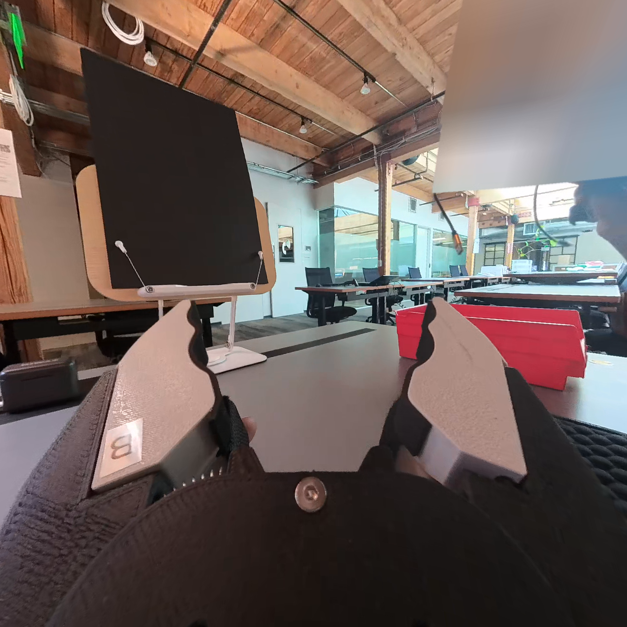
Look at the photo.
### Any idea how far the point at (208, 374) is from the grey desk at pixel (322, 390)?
Roughly 35.3 centimetres in a straight line.

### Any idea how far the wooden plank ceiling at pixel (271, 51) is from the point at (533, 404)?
Roughly 428.3 centimetres in a straight line.

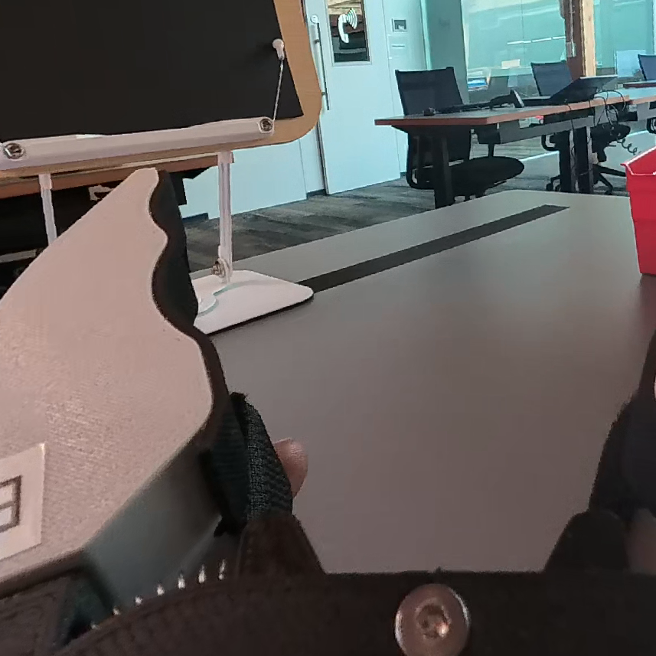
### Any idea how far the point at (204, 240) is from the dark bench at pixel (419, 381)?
Roughly 409.4 centimetres in a straight line.

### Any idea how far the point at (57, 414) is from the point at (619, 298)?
Roughly 47.6 centimetres in a straight line.

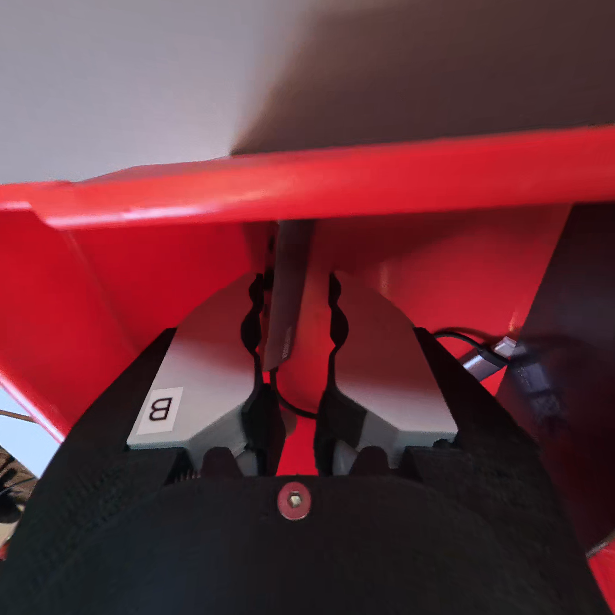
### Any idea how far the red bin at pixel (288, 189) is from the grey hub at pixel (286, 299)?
Roughly 11.1 centimetres in a straight line.

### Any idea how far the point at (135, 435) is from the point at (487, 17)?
Roughly 14.7 centimetres in a straight line.

